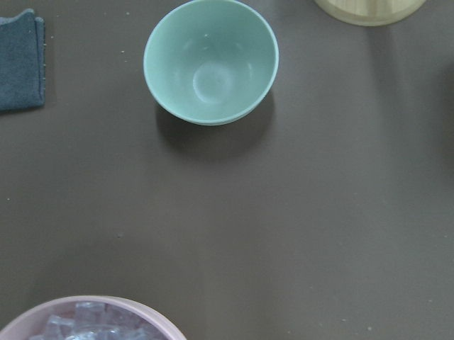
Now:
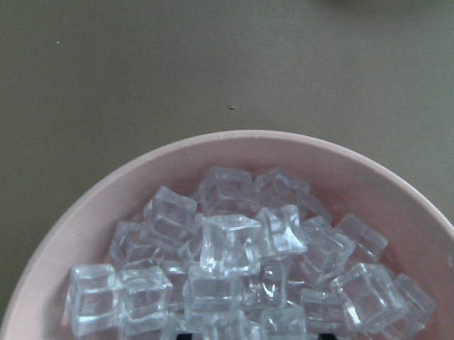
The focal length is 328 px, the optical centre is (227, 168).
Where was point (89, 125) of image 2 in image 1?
[28, 255]
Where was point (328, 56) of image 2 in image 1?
[181, 194]
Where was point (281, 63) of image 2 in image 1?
[150, 202]
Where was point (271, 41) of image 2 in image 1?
[143, 186]
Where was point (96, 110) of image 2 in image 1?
[32, 244]
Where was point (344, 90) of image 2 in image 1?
[192, 218]
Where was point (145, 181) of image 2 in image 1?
[29, 322]
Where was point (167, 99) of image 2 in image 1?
[76, 233]
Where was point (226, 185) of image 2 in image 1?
[80, 315]
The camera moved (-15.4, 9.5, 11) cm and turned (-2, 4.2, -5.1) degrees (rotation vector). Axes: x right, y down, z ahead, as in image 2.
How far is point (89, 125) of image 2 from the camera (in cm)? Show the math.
Match in image 1: (28, 255)
Lens distortion: small
Corrected for the turn = (28, 255) rotated by (2, -4.2, 5.1) degrees = (-12, 227)
Parallax in y = 227 − 125 = 102 px
Pixels from centre = 227 − 168 = 59 px
Depth = (focal length × move down − pixels from centre × move ahead) / parallax = (328 × 9.5 − 59 × 11) / 102 = (3116 − 649) / 102 = 2467 / 102 = 24.2 cm
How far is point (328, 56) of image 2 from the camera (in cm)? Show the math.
Match in image 1: (181, 194)
Lens distortion: small
Corrected for the turn = (181, 194) rotated by (2, -4.2, 5.1) degrees = (155, 177)
Parallax in x = 155 − 328 = -173 px
Pixels from centre = 155 − 227 = -72 px
Depth = (focal length × move right − pixels from centre × move ahead) / parallax = (328 × (-15.4) − (-72) × 11) / (-173) = (-5051.2 − (-792)) / (-173) = -4259.2 / (-173) = 24.6 cm
